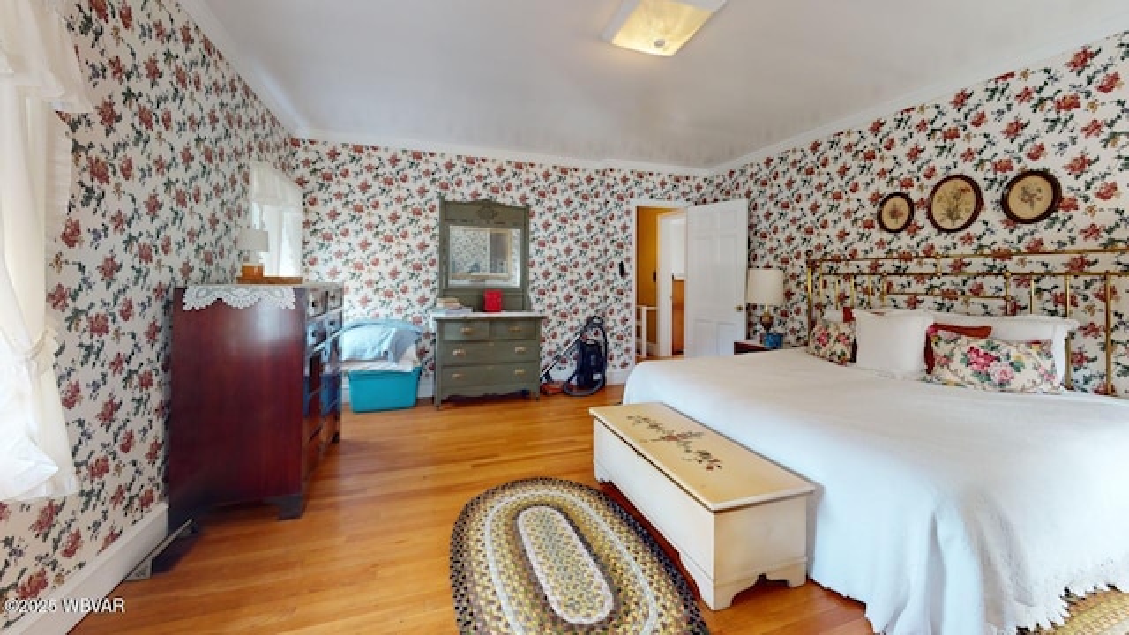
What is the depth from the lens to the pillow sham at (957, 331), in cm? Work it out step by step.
Edges: (925, 366), (990, 326)
Real size across the line of sight ≈ 44.6 cm
Apparent size = sqrt((990 - 925)^2 + (366 - 326)^2) = 76 px
Focal length ≈ 430 px
Distance from the camera = focal length * real size / apparent size = 430 * 44.6 / 76 = 252.3 cm
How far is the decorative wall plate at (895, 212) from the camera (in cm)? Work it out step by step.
Edges: (896, 191), (896, 233)
Real size across the line of sight ≈ 30.8 cm
Apparent size = 233 - 191 = 42 px
Distance from the camera = focal length * real size / apparent size = 430 * 30.8 / 42 = 315.3 cm
